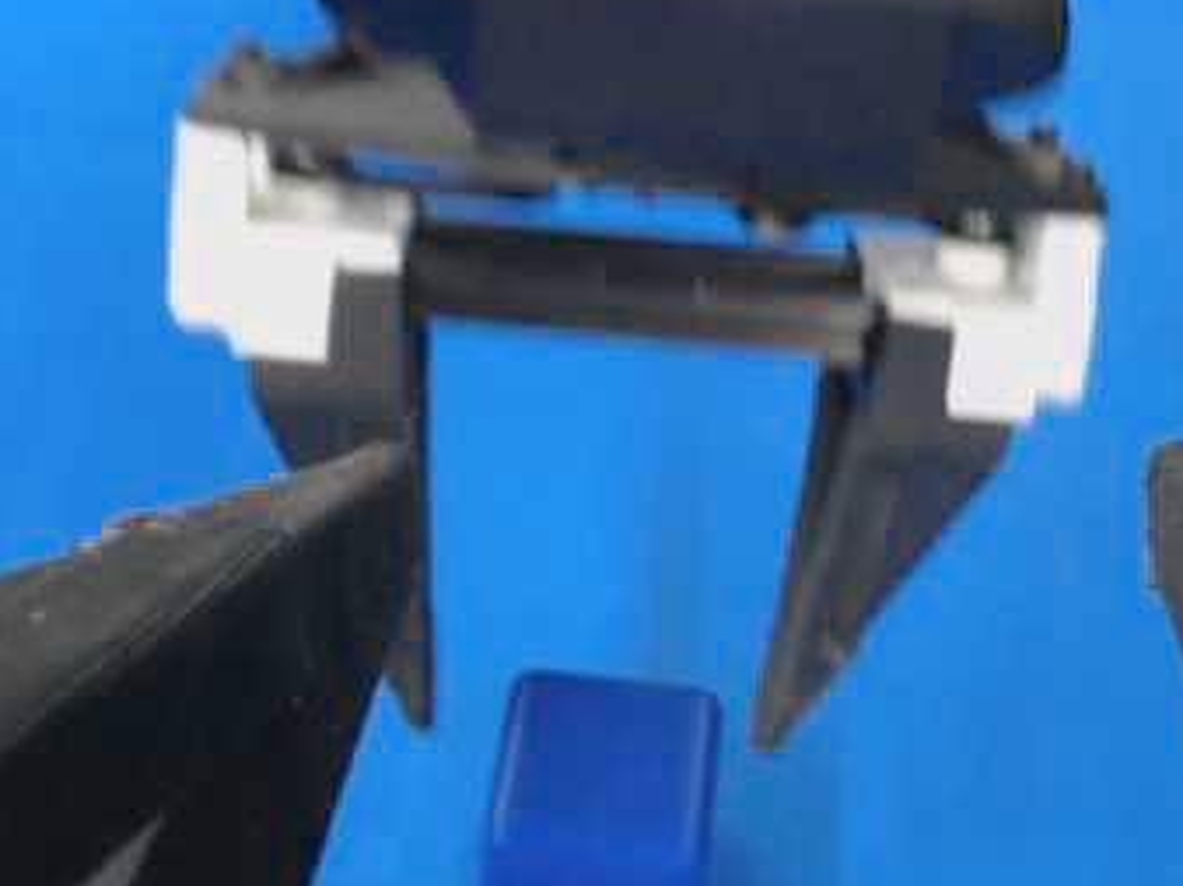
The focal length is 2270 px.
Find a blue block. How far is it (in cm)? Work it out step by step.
Location: (600, 814)
Endpoints: (492, 810), (708, 831)
Apparent span = √((708 - 492)² + (831 - 810)²) = 217 px
Real span ≈ 3.8 cm
Distance = focal length · real span / apparent span = 2270 · 3.8 / 217 = 39.8 cm
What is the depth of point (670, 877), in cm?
39.5
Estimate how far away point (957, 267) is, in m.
0.315
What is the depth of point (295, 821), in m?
0.132
